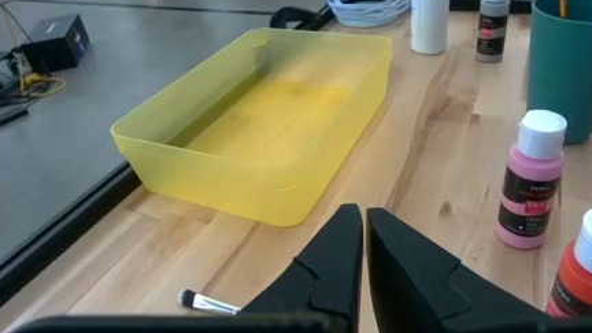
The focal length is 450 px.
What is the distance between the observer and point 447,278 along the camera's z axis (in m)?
0.069

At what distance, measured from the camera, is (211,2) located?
3.268m

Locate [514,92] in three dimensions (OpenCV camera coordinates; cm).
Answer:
(24.6, -8.3, 48.2)

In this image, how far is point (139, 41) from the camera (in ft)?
9.454

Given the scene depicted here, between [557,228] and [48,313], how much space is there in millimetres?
378

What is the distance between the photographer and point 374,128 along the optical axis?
1.515ft

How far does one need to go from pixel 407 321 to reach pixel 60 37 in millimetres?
3150

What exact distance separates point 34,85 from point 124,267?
2696 mm

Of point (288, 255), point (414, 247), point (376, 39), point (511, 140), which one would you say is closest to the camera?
point (414, 247)

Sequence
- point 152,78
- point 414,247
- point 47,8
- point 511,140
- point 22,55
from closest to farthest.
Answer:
point 414,247 → point 511,140 → point 152,78 → point 22,55 → point 47,8

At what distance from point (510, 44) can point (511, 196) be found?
0.367 metres

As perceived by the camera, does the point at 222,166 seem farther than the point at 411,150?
No

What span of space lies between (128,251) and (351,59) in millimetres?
306

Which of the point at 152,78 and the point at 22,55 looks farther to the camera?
the point at 22,55

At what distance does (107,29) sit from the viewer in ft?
10.250

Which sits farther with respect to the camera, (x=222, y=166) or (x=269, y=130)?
(x=269, y=130)

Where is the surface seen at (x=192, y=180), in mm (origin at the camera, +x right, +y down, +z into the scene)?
(-85, 11, 376)

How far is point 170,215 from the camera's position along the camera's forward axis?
1.293ft

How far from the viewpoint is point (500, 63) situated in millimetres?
535

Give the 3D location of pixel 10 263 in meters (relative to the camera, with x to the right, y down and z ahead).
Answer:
(-0.217, 0.074, 0.352)

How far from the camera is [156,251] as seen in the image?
0.364 meters

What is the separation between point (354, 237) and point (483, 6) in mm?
527

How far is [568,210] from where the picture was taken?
340mm
